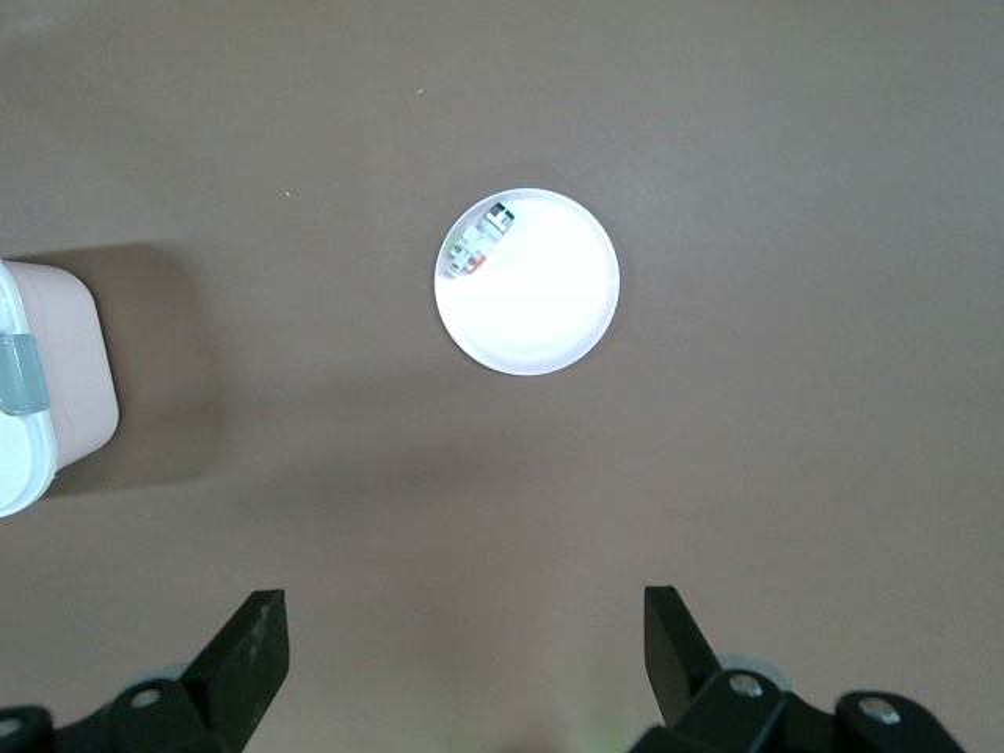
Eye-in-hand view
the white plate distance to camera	62.3 cm.
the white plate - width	18.4 cm.
